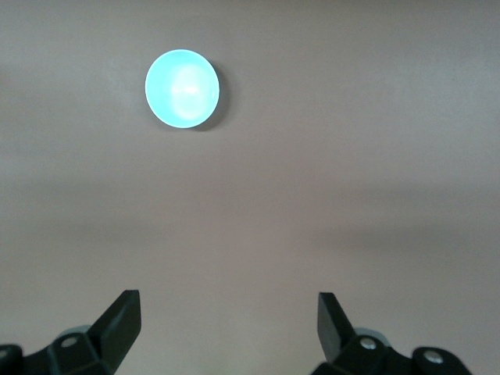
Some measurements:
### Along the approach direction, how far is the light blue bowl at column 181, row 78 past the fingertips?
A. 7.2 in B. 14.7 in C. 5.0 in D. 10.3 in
B

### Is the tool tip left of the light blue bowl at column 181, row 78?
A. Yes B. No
B

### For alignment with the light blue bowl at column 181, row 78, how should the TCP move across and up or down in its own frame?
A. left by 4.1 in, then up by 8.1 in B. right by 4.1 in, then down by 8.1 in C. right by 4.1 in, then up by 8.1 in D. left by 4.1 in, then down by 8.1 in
A

